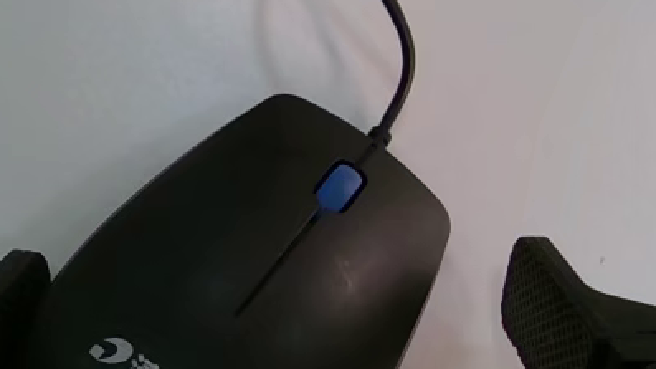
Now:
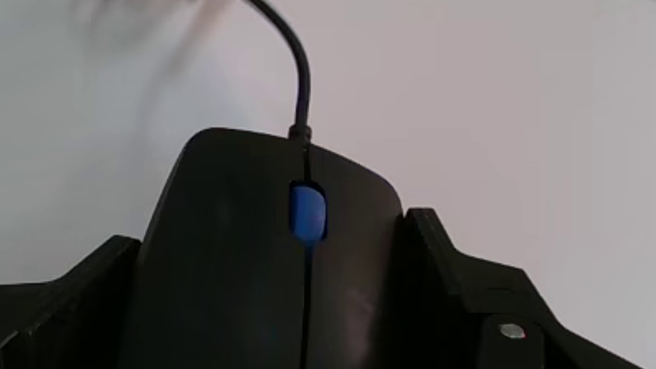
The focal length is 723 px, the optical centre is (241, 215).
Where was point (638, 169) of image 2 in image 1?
out of view
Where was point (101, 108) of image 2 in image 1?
out of view
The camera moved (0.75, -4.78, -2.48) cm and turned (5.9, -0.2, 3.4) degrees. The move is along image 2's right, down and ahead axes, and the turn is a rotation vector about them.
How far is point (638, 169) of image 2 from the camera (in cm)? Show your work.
In image 1: out of view, so can't triangulate
Estimated depth: about 28.7 cm
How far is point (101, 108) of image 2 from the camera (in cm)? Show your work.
In image 1: out of view, so can't triangulate
Estimated depth: about 25.4 cm
